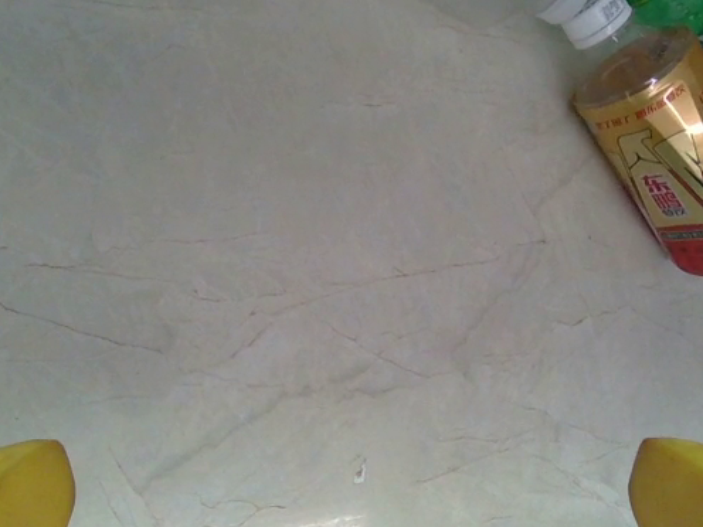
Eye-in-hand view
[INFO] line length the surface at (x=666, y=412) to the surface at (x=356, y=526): 234 millimetres
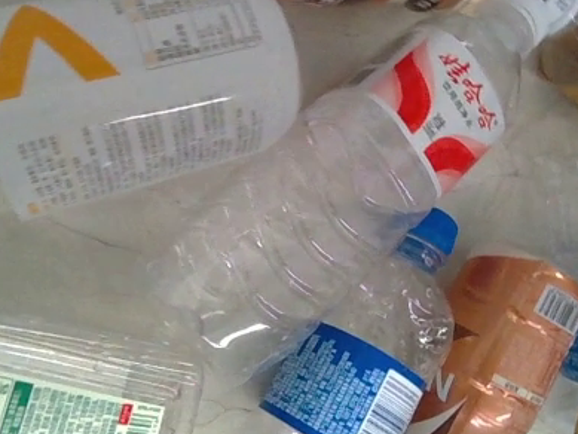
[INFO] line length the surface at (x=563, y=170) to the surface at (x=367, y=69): 137 millimetres
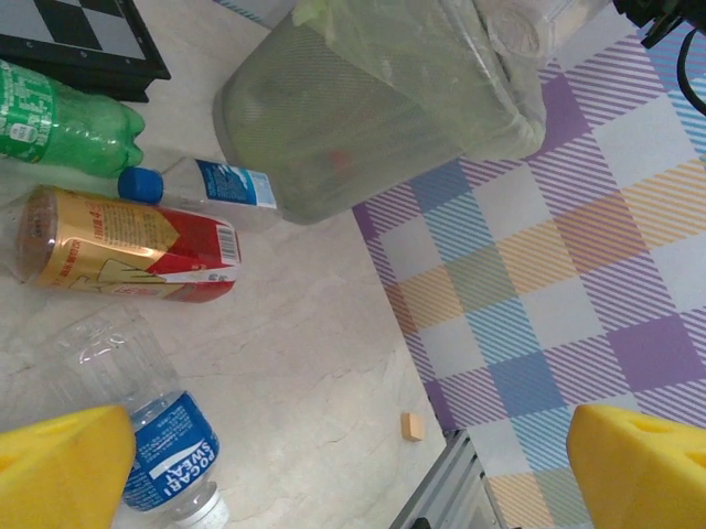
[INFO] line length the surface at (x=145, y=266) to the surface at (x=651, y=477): 293 millimetres
